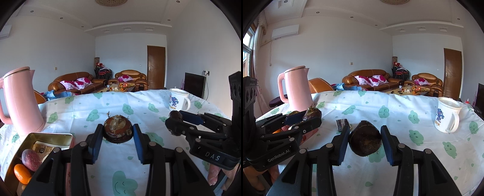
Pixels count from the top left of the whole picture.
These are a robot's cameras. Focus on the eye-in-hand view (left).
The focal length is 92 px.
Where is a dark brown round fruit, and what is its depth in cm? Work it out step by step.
Location: (118, 130)
Edge pixels: (103, 130), (132, 128)
Apparent span = sqrt((132 - 103)**2 + (130 - 128)**2) = 29 px
True span ~ 3.6 cm
Distance from the camera = focal length * true span / apparent span = 92 * 3.6 / 29 = 11.4 cm
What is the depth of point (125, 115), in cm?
35.8
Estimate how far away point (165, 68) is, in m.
3.687
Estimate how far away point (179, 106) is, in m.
0.341
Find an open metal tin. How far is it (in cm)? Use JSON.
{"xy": [50, 136], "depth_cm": 17.4}
